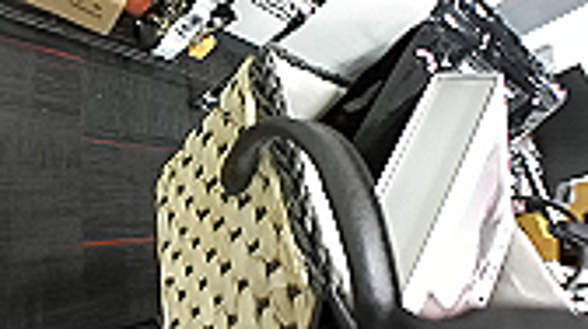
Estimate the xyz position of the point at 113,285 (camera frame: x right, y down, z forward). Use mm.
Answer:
(-666, 424, 1180)

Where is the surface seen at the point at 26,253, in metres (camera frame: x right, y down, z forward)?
(-0.864, 0.264, 1.021)

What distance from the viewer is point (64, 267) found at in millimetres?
1089

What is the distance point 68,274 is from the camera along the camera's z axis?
3.572 ft

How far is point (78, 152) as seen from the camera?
3.943 feet

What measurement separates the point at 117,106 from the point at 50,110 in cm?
24.3

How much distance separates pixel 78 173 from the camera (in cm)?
117.6

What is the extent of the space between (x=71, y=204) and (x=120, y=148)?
29.8 centimetres

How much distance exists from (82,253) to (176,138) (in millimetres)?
631

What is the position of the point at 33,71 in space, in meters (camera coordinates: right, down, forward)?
(-0.953, -0.377, 1.157)

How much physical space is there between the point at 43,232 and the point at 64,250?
9.0cm

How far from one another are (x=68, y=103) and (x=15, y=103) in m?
0.16

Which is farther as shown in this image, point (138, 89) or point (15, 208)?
point (138, 89)

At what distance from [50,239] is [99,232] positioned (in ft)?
0.49

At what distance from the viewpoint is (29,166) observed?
3.524ft

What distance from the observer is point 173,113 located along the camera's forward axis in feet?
5.04

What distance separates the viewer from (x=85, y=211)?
1154 millimetres

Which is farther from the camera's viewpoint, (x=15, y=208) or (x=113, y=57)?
(x=113, y=57)

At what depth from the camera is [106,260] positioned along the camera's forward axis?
1.19m

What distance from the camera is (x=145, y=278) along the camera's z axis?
4.151 feet
